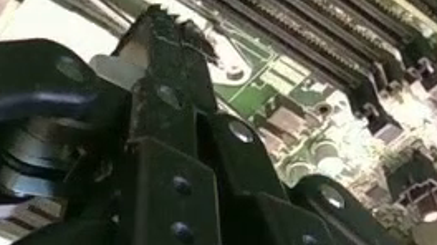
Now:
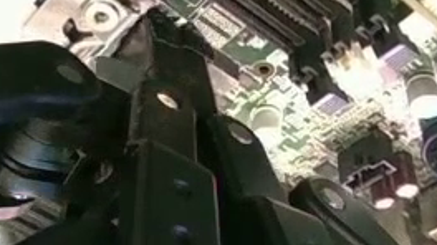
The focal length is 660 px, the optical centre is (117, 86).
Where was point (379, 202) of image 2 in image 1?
[427, 216]
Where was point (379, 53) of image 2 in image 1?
[428, 88]
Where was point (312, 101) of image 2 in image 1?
[373, 132]
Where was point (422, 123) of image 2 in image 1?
out of view
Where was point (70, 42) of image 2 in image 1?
hidden
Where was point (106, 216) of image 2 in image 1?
on the gripper
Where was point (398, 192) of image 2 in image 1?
out of view
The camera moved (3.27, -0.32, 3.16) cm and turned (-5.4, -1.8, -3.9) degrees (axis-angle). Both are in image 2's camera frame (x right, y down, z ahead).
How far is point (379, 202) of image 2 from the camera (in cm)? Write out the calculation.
Match in image 1: (427, 216)
Lens distortion: small
With the camera's turn undone = (427, 216) rotated by (5.4, 1.8, 3.9) degrees = (440, 175)
Shift in x = 440 − 379 = 61 px
Pixels from centre = 440 − 117 = 323 px
Depth = (focal length × move right − pixels from centre × move ahead) ÷ shift = (660 × 3.27 − 323 × 3.16) ÷ 61 = (2158.2 − 1020.68) ÷ 61 = 1137.52 ÷ 61 = 18.6 cm
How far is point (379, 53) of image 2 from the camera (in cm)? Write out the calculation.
Match in image 1: (428, 88)
Lens distortion: small
With the camera's turn undone = (428, 88) rotated by (5.4, 1.8, 3.9) degrees = (456, 48)
Shift in x = 456 − 379 = 77 px
Pixels from centre = 456 − 117 = 339 px
Depth = (focal length × move right − pixels from centre × move ahead) ÷ shift = (660 × 3.27 − 339 × 3.16) ÷ 77 = (2158.2 − 1071.24) ÷ 77 = 1086.96 ÷ 77 = 14.1 cm
